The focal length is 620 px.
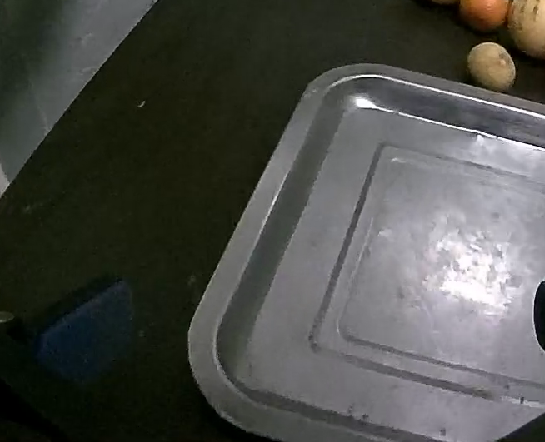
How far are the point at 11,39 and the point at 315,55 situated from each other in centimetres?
41.1

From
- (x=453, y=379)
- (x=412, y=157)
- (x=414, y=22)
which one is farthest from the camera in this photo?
(x=414, y=22)

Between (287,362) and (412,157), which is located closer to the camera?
(287,362)

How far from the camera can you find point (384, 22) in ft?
1.270

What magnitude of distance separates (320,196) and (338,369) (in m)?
0.091

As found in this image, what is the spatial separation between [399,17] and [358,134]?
118 mm

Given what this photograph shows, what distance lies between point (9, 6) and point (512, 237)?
557 mm

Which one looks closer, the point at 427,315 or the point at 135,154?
the point at 427,315

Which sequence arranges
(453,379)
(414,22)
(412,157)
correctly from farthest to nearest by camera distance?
(414,22) > (412,157) > (453,379)

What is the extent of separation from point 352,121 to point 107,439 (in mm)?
278

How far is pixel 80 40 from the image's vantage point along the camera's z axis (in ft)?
2.038

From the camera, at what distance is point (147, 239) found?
293 millimetres

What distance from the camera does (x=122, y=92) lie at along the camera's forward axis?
356 mm

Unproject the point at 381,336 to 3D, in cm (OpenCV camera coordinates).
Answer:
(4.4, 4.8, 25.4)

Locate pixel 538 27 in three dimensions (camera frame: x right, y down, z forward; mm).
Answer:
(152, -108, 324)

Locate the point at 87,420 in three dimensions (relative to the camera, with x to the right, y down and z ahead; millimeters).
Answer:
(-23, 26, 75)

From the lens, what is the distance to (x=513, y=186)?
0.968 ft

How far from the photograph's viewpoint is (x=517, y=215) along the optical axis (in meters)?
0.285

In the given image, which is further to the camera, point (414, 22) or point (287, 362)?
point (414, 22)

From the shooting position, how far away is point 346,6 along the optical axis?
0.402 m

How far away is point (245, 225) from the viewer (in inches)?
10.77

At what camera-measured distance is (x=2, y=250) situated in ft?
0.942

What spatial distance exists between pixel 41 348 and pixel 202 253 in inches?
7.40
